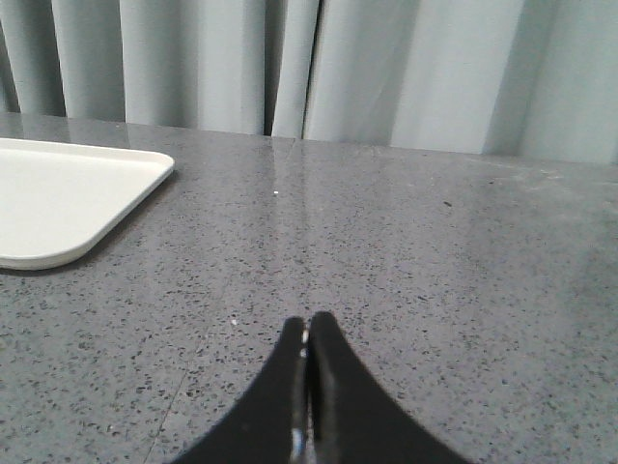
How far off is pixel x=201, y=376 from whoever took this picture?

Approximately 22.1 centimetres.

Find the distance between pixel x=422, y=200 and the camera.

Approximately 44.5 centimetres.

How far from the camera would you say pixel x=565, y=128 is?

Approximately 59.9 centimetres.

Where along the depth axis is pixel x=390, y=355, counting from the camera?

Approximately 24.2 centimetres.

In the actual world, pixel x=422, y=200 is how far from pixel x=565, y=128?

Approximately 28.1 centimetres.

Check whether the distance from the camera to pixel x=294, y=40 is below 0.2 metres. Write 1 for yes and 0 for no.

0

